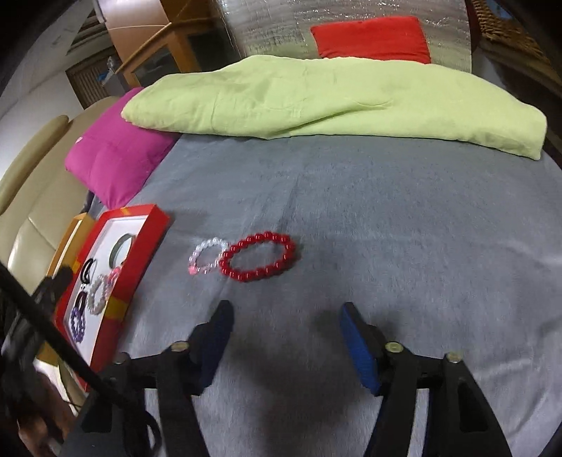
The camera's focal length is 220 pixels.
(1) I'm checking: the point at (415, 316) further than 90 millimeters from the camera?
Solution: yes
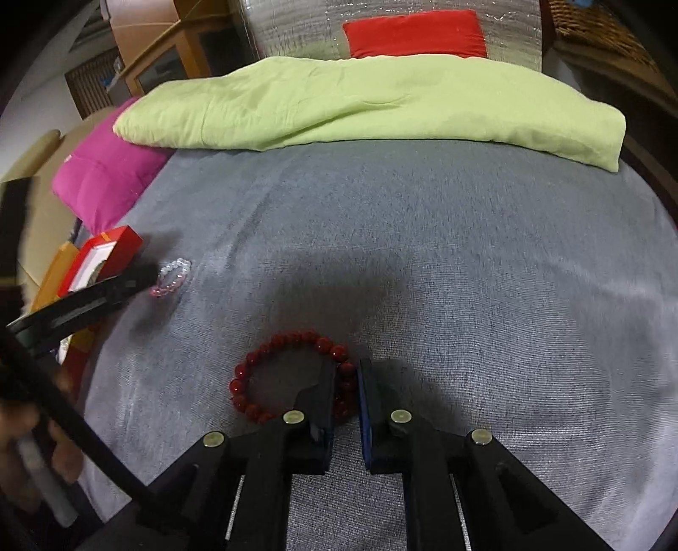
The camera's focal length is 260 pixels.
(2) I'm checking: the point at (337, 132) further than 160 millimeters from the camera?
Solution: yes
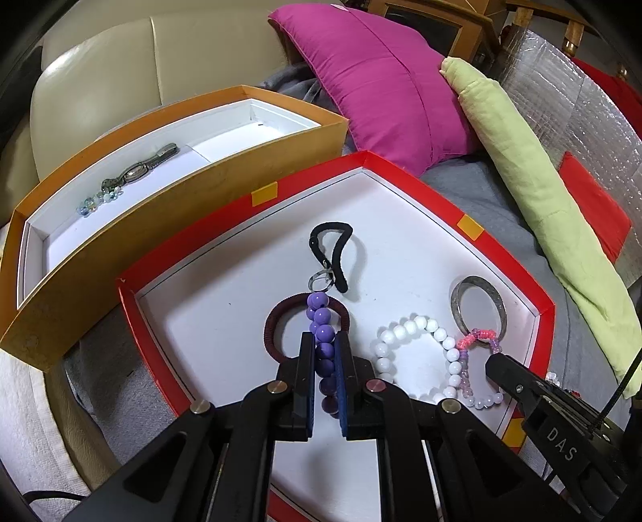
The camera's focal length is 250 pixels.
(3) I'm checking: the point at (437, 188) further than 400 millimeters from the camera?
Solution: no
